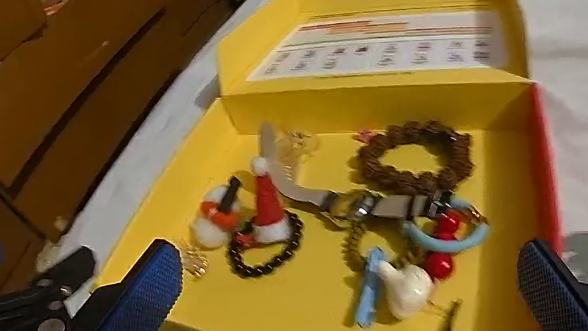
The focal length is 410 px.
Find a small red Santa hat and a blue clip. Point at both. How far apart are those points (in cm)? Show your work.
Small red Santa hat: at (270, 221), depth ≈ 31.1 cm
Blue clip: at (369, 289), depth ≈ 25.8 cm
Offset across the image ≈ 8.3 cm
Depth offset = 31.1 - 25.8 = 5.3 cm
Distance = √(offset across the image² + depth offset²) = √(8.3² + 5.3²) = 9.8 cm
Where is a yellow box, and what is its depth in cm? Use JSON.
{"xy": [285, 322], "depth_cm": 26.5}
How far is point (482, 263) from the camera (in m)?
0.267
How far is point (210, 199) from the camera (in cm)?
33.5
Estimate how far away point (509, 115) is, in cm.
35.8
